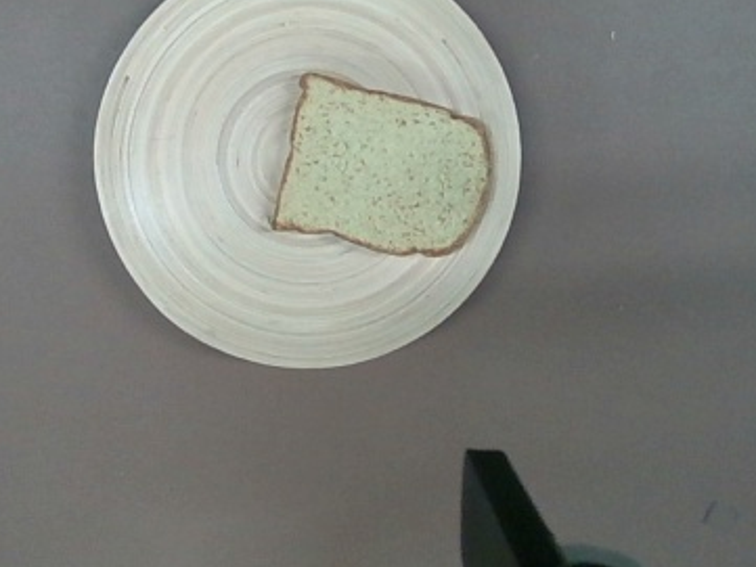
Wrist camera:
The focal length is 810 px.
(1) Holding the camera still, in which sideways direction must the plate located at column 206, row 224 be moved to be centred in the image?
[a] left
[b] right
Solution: [b]
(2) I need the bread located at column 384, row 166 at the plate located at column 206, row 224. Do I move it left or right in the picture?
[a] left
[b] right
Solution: [a]
